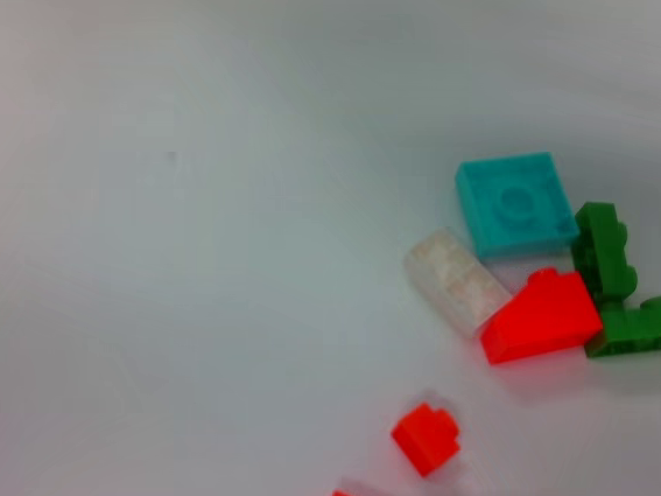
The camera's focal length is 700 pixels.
The surface at <333, 403> is it farther from camera than the surface at <336, 47>?
A. Yes
B. No

B.

nearer the camera? the surface at <427, 439> or the surface at <70, 34>
A. the surface at <427, 439>
B. the surface at <70, 34>

A.

Tell me the distance from the viewpoint to the surface at <174, 70>.
A. 50cm
B. 25cm

B.

Tell me the distance from the camera to the surface at <152, 341>.
A. 34cm
B. 21cm
C. 13cm

B.

Depth of the surface at <296, 182> from the viewer?
A. 24cm
B. 41cm

A.

